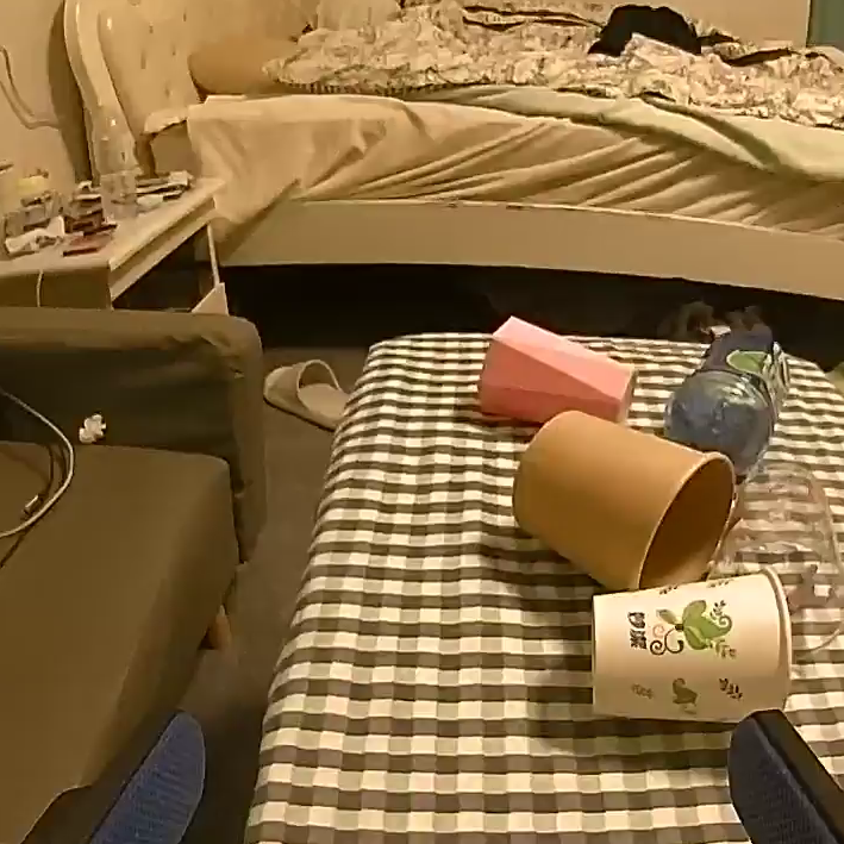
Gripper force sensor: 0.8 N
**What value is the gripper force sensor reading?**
The gripper force sensor reads 0.8 N.

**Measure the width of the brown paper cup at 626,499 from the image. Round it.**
Around 8 centimeters

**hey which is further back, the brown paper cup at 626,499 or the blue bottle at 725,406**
The blue bottle

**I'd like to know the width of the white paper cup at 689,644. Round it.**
Around 6 centimeters

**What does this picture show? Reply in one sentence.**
Several cups and a bottle lie on a checkered cloth in a bedroom, with a gripper's blue-padded fingers at the bottom edge.

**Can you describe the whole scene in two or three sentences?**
In the foreground, a surface covered with a checkered cloth holds tipped-over cups and a plastic bottle. A dark sofa-like seat with a cable on it is to the left, and a slipper lies on the floor nearby. Behind them are an unmade bed and a cluttered bedside table.

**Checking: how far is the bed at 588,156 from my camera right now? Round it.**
Around 131 centimeters

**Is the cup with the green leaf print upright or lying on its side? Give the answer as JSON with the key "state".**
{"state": "lying on its side"}

